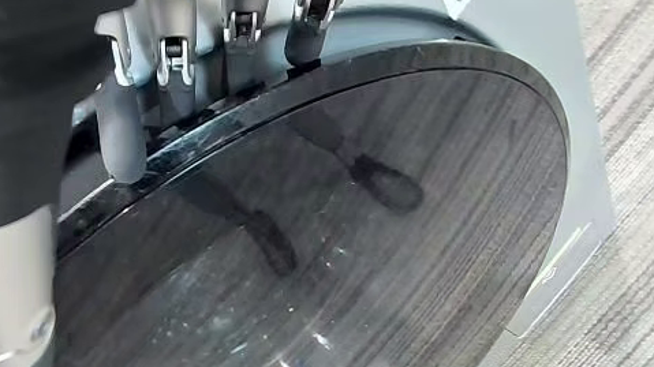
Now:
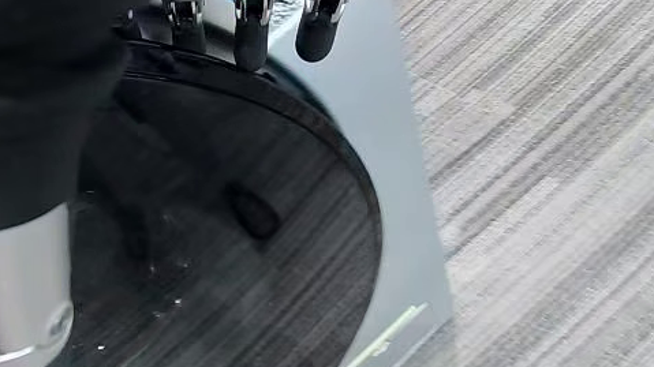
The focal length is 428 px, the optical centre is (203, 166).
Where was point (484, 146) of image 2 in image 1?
[611, 46]
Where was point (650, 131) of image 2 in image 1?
out of view
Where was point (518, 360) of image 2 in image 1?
out of view
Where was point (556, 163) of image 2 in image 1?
out of view
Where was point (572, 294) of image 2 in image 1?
out of view
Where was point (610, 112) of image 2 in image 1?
out of view
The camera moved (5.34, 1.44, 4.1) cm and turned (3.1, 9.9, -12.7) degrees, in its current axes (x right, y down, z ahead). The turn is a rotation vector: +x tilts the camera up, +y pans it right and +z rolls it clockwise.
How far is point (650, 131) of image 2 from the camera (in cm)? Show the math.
Match in image 1: out of view, so can't triangulate
Depth ~ 52.3 cm
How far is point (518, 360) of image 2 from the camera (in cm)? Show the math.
Match in image 1: out of view, so can't triangulate
Depth ~ 48.2 cm
